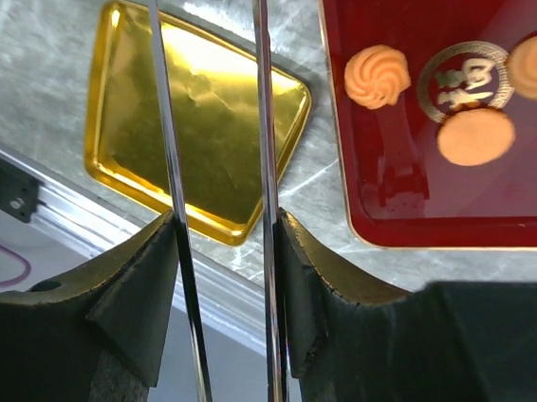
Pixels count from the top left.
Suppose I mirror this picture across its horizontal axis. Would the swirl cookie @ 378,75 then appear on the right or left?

right

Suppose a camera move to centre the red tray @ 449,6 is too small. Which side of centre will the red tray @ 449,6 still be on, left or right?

right

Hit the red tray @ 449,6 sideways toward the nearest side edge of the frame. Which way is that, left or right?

right

